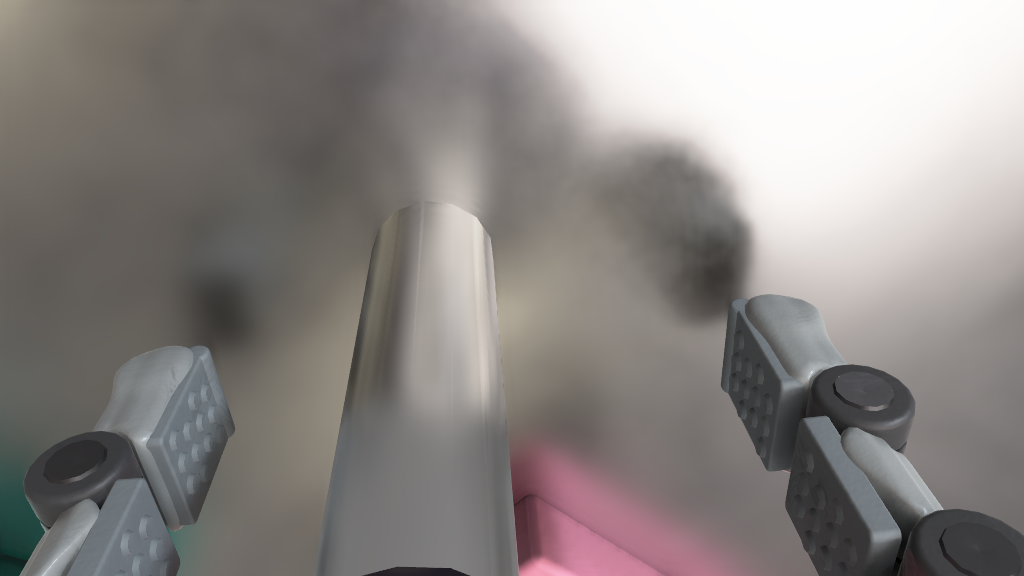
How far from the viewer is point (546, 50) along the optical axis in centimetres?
11.4

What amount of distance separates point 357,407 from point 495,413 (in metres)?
0.015

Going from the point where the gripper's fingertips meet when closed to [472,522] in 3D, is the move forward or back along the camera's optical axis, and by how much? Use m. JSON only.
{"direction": "back", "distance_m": 0.057}

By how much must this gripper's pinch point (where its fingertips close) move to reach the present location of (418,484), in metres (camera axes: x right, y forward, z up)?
(-0.003, -0.055, -0.006)

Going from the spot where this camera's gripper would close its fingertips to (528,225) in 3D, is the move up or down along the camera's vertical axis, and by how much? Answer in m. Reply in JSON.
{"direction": "up", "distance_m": 0.022}

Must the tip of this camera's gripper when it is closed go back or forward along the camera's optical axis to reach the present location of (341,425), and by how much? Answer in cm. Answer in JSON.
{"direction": "back", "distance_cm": 3.8}

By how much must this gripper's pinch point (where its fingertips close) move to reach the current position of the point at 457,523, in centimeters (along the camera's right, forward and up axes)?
(0.1, -5.8, -0.9)

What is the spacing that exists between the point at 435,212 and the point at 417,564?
6.6 centimetres

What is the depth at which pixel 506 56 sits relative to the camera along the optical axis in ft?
0.374

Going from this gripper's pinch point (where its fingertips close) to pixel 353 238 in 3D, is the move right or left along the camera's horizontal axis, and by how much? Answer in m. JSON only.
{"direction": "left", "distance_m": 0.020}

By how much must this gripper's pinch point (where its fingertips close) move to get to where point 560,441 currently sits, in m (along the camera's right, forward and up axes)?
(0.016, 0.025, -0.018)

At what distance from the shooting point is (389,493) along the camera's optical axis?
7.4 cm

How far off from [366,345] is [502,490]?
0.092ft

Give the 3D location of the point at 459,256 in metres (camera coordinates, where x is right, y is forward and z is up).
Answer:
(-0.008, 0.113, 0.004)

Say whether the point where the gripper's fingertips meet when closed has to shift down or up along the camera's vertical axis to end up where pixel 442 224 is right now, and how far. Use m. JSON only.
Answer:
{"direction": "up", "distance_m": 0.022}

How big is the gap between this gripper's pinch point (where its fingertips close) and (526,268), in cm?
1.8

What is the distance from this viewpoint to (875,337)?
14.6cm

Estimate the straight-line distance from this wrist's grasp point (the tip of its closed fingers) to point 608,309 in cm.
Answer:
2.6

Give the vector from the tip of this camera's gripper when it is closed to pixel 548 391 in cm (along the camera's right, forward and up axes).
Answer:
(1.3, 1.8, -0.7)

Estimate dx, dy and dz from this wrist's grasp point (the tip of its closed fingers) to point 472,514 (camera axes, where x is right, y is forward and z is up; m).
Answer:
(0.002, -0.056, -0.009)
